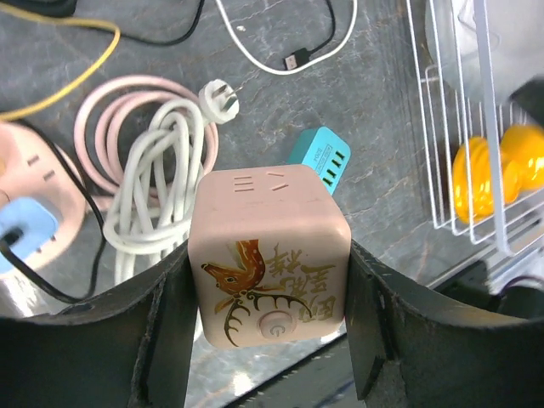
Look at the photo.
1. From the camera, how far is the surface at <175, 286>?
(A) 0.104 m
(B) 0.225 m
A
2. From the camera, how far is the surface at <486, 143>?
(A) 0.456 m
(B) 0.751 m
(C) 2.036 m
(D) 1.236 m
A
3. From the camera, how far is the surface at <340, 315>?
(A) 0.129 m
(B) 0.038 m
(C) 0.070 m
A
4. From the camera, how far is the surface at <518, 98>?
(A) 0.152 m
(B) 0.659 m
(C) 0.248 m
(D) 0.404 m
A
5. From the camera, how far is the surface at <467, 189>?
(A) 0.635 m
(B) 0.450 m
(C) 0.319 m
B
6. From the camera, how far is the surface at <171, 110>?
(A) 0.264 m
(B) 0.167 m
A
